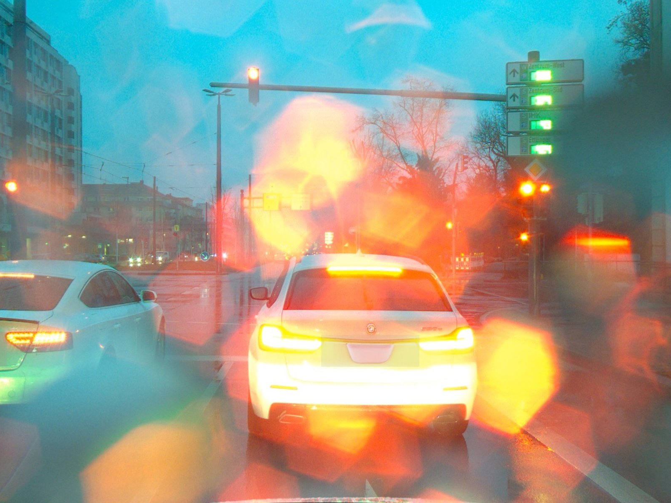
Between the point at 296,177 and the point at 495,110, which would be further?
the point at 296,177

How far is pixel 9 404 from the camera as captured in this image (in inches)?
192

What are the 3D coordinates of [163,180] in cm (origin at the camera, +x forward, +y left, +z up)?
(4340, 1111, 435)

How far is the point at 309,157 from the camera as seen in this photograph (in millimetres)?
68843

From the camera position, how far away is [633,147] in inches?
625

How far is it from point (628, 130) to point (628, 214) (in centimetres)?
187

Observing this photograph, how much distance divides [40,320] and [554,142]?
45.5 ft

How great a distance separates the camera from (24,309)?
5.06 meters

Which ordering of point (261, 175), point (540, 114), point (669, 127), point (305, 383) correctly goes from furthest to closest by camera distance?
point (261, 175) → point (669, 127) → point (540, 114) → point (305, 383)

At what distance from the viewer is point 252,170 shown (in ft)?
225

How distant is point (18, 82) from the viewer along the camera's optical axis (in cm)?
1787

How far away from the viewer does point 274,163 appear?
226ft

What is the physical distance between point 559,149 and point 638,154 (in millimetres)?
1762

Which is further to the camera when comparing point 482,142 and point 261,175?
point 261,175

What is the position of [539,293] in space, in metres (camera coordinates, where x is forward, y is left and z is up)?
(5.01, -1.50, -0.29)

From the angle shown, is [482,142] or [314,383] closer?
[314,383]

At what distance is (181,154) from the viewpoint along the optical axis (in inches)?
1721

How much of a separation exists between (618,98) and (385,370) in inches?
525

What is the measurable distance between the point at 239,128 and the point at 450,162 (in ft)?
176

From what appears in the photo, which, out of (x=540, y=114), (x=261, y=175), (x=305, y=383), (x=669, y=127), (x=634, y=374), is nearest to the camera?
(x=305, y=383)

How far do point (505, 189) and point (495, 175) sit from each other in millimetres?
412

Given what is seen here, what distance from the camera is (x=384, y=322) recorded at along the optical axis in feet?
15.9

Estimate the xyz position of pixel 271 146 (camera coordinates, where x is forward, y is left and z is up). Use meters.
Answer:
(68.61, 6.56, 10.23)
